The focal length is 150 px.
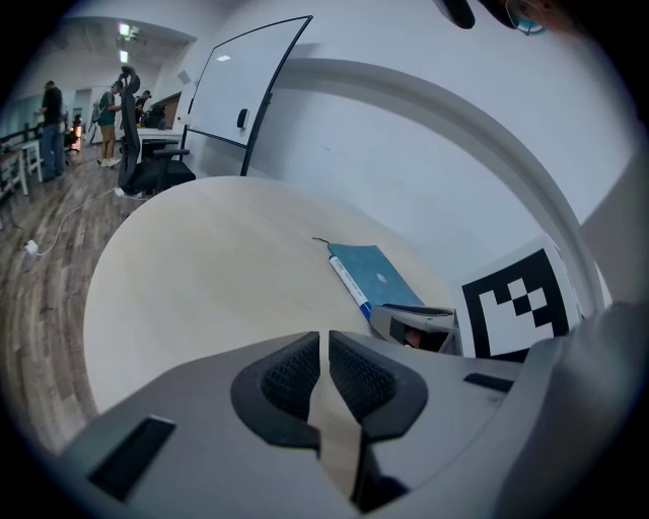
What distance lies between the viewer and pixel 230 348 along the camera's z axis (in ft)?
0.381

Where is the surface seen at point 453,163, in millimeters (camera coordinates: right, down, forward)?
(685, -503, 588)

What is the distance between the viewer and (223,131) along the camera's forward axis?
0.737 m

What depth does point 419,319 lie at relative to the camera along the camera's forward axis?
115 mm

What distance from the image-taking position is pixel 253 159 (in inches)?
43.43

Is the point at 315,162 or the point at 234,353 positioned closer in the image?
the point at 234,353

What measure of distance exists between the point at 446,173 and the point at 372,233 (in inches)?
22.94

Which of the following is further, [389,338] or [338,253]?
[338,253]

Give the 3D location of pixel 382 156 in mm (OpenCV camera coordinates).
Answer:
(329, -575, 738)

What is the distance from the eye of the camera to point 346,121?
0.738m

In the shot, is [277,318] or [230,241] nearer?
[277,318]

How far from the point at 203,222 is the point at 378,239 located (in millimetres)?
526

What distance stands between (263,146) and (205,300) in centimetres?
135.0

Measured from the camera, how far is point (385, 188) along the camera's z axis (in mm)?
792

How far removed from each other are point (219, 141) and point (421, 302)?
210.2cm

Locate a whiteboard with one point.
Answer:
(238, 86)

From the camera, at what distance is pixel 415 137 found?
62.7 cm

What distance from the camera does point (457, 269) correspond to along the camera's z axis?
743 mm
